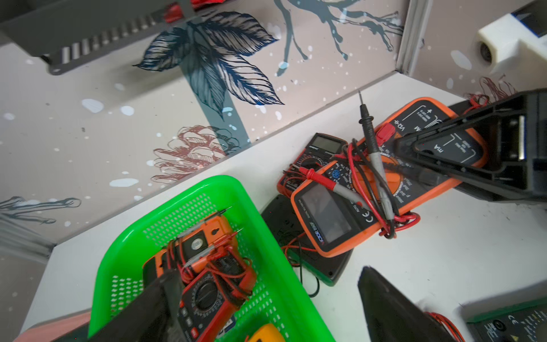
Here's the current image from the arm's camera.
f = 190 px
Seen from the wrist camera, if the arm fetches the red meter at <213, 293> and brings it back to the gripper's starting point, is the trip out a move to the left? yes
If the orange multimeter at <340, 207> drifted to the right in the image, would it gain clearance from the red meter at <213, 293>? yes
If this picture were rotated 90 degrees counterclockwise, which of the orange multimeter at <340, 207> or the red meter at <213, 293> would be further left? the orange multimeter
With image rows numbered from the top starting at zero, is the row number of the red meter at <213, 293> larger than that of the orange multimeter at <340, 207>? yes
